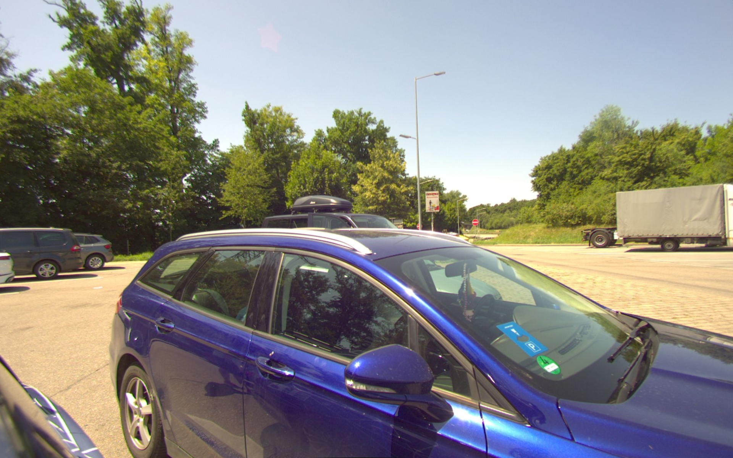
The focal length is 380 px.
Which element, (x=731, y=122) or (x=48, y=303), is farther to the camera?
(x=731, y=122)

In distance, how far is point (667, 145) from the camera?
36327mm

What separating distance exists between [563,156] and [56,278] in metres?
50.5

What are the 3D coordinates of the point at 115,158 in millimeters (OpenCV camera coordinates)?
(-16171, -4432, 25118)

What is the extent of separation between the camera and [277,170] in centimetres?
4569

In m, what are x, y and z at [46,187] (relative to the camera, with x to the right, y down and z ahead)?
(-20.72, -2.58, 25.12)

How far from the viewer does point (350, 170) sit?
227 feet

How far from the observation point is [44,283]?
11.9m

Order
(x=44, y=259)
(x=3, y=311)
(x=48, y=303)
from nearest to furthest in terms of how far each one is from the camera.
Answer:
1. (x=3, y=311)
2. (x=48, y=303)
3. (x=44, y=259)

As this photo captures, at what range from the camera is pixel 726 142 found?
109ft

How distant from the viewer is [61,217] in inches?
981

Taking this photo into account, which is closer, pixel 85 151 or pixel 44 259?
pixel 44 259

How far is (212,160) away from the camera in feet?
130

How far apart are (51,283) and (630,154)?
43.5 meters

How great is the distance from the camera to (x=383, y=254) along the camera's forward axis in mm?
2509

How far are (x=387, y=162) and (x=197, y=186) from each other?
75.8 feet

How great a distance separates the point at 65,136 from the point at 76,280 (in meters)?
17.8

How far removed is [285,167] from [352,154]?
76.7 feet

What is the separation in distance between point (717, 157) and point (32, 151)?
179 feet

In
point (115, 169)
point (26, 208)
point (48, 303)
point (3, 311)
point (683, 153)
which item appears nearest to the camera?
point (3, 311)

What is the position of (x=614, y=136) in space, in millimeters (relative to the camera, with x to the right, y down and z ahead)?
(28619, -10031, 43018)

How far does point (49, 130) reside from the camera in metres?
25.3
